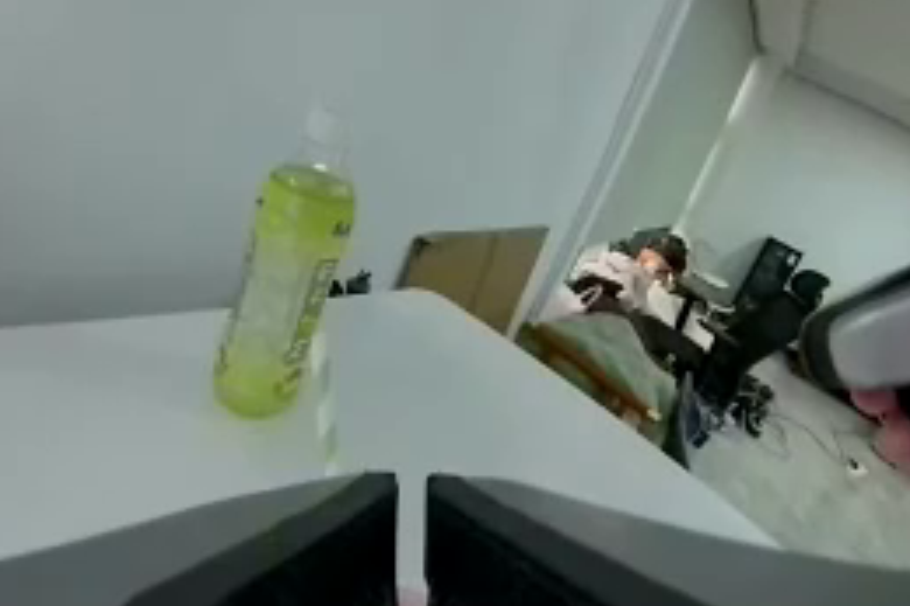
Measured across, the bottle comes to 55 mm.
